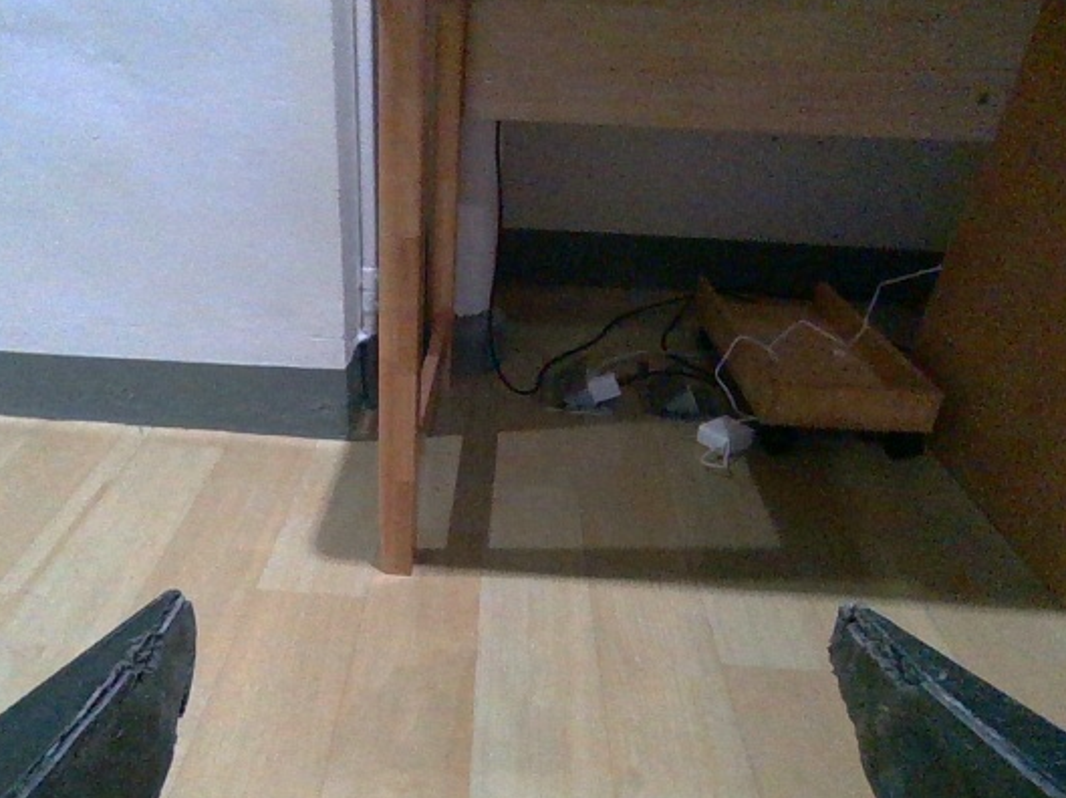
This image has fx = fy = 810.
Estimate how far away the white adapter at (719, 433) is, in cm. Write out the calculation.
Actual size ≈ 6.5 cm
Opposite edges: (702, 425), (746, 447)
Size in pixels = √((746 − 702)² + (447 − 425)²) = 49 px
Distance = focal length × actual size / size in pixels = 810 × 6.5 / 49 = 107.4 cm
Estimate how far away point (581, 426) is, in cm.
116.3
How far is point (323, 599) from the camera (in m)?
0.847
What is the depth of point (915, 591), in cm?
87.4
